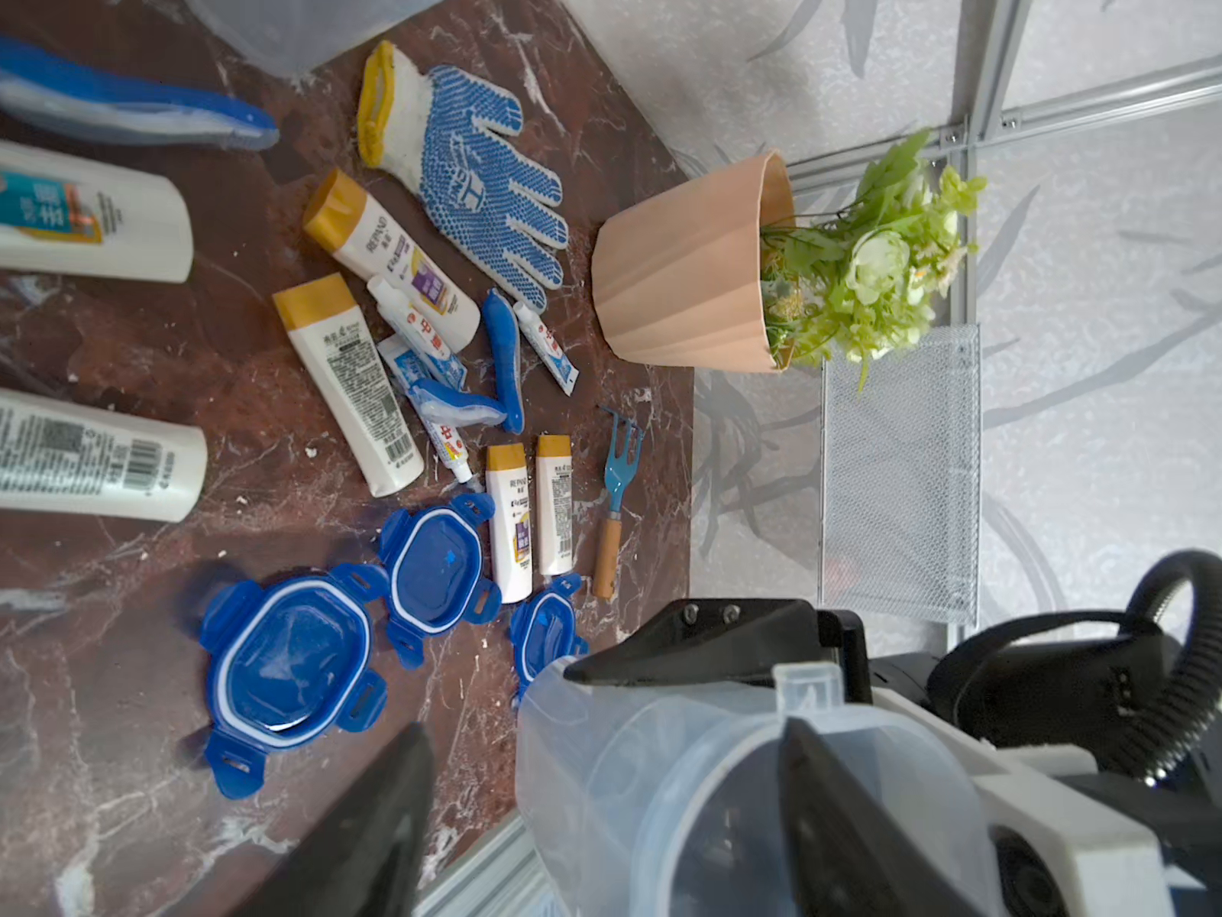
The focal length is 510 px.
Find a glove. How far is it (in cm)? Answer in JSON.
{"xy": [431, 122], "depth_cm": 35.2}
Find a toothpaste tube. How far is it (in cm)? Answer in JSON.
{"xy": [532, 326], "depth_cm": 44.2}
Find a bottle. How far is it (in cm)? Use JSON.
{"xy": [318, 310], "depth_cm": 27.3}
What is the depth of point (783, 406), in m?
0.84
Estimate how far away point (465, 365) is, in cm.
39.6
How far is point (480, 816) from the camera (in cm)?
41.6
